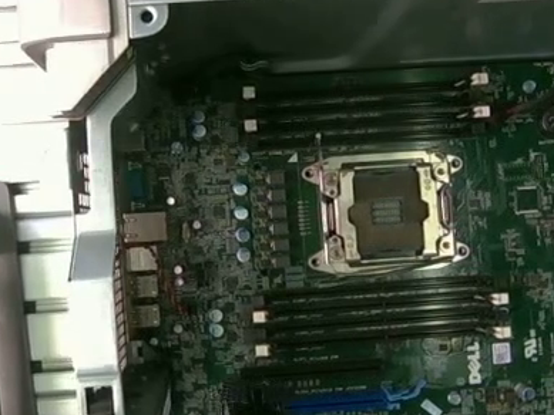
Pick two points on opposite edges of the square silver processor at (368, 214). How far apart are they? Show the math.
Real span ~ 8.1 cm
Edges: (323, 218), (450, 207)
Apparent span = sqrt((450 - 323)**2 + (218 - 207)**2) = 127 px
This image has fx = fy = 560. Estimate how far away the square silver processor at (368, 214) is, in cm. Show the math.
Depth = focal length * real span / apparent span = 560 * 8.1 / 127 = 35.7 cm
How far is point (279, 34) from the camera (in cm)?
28.2
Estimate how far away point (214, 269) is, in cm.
35.3
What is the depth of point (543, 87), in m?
0.358
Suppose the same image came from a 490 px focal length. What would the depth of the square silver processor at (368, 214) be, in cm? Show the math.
Depth = focal length * real span / apparent span = 490 * 8.1 / 127 = 31.3 cm
